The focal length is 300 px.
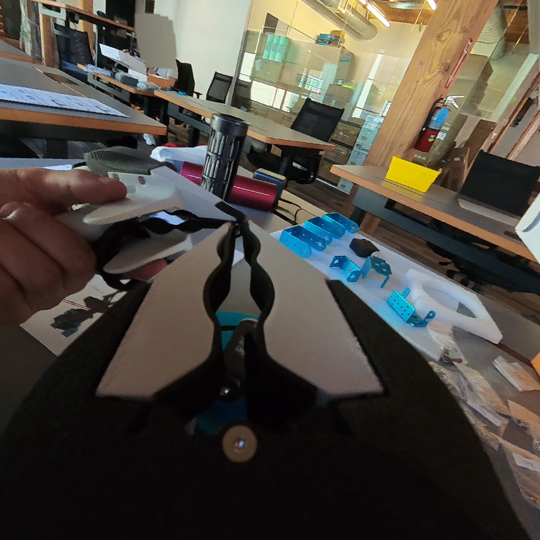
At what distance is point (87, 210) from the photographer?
0.585 feet

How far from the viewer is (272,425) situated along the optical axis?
17.0 cm

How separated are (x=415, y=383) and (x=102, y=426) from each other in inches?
2.60

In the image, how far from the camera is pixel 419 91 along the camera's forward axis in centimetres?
223.5

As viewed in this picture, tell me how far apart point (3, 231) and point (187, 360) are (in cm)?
14.5

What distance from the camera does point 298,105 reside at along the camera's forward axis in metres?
4.55

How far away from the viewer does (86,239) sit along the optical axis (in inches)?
6.72

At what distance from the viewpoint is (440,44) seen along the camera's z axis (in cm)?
209.5

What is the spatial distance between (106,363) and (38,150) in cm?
320.6

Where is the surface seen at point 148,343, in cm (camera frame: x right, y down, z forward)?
(-3.1, 1.8, 7.3)

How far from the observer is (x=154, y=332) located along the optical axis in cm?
7.6

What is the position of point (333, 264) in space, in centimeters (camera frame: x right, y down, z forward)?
(10.4, -1.0, 51.1)

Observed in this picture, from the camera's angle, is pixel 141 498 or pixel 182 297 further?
pixel 182 297

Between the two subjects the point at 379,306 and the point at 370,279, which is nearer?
the point at 379,306

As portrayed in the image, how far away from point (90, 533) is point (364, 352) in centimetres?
6.1

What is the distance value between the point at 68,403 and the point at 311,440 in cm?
4.9

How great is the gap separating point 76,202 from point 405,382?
0.19 metres

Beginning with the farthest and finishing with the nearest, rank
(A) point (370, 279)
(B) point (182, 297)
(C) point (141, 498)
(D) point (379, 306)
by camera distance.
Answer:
1. (A) point (370, 279)
2. (D) point (379, 306)
3. (B) point (182, 297)
4. (C) point (141, 498)

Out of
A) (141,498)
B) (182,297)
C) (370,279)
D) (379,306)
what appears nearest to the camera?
(141,498)

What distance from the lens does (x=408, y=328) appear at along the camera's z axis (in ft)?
1.41

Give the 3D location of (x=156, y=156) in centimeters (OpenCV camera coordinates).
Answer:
(-24.8, -24.7, 61.1)

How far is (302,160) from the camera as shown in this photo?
2.51 meters
